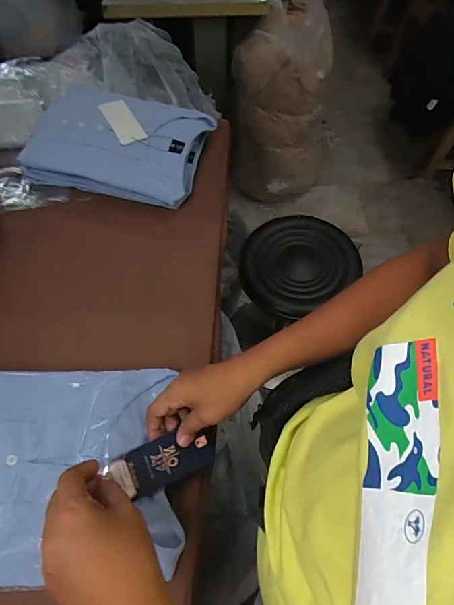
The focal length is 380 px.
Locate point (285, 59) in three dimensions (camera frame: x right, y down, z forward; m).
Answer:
(0.193, -0.803, 1.273)

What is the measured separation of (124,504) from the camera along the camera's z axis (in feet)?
0.958

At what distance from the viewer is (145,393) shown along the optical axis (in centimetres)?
45.0

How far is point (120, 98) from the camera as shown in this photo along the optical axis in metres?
0.690

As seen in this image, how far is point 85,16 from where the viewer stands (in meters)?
1.595

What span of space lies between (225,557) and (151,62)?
0.918m

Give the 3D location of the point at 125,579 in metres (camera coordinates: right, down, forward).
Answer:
(-0.066, 0.180, 0.250)

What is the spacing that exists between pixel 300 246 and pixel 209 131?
0.450 m

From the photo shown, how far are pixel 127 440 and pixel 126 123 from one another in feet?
1.691

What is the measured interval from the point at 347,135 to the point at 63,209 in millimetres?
1687

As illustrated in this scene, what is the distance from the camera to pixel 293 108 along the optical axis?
131.8cm

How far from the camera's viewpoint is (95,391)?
0.443m

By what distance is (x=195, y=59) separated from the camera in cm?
149.1

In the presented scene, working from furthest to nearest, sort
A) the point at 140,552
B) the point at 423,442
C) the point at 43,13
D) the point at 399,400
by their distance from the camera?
the point at 43,13
the point at 140,552
the point at 399,400
the point at 423,442

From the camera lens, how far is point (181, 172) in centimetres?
62.6

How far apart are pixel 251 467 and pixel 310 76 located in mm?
1201

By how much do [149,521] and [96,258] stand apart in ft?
1.202

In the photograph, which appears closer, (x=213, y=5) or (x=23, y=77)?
(x=23, y=77)

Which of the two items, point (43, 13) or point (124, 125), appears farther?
point (43, 13)

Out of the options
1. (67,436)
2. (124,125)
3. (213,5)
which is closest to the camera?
(67,436)

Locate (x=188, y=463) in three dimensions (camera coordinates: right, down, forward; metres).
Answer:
(-0.040, 0.168, 0.402)

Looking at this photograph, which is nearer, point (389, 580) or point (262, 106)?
point (389, 580)

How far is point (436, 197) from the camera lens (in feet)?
5.929
